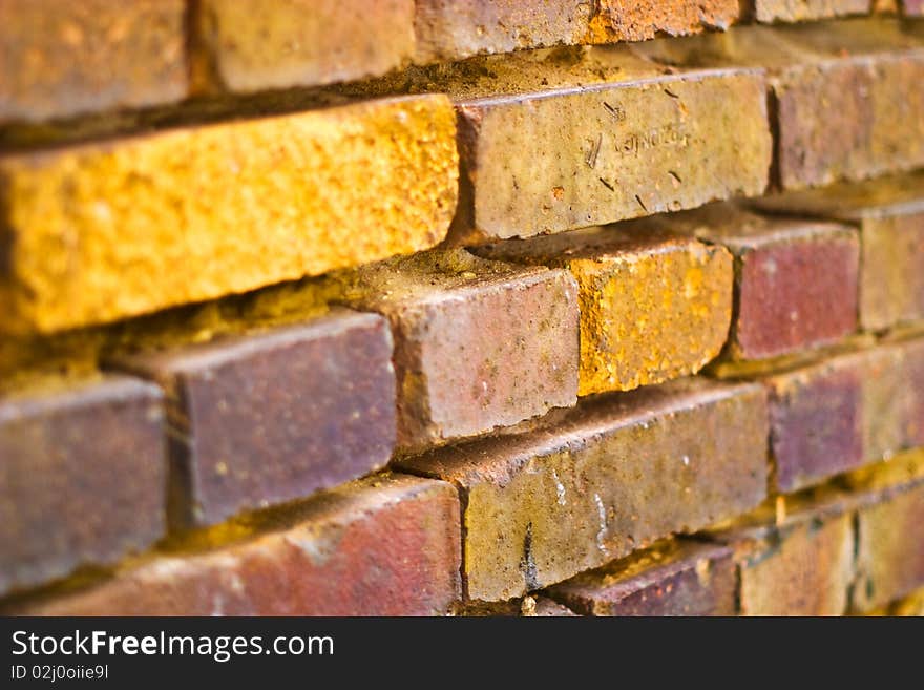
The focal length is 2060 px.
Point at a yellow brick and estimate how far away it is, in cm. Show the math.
Pixel: (637, 301)
Edge pixels: (495, 245), (723, 341)
Size in pixels = √((723 - 495)² + (341 - 245)²) = 247 px
Physical size ≈ 10.8 cm
Distance = focal length · physical size / size in pixels = 2060 · 10.8 / 247 = 90.1 cm
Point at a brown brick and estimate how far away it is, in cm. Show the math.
Pixel: (306, 563)
Edge pixels: (13, 610), (457, 535)
Size in pixels = √((457 - 13)² + (610 - 535)²) = 450 px
Physical size ≈ 17.3 cm
Distance = focal length · physical size / size in pixels = 2060 · 17.3 / 450 = 79.2 cm
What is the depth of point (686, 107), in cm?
89.9
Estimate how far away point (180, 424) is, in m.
0.734
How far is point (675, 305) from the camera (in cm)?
90.8
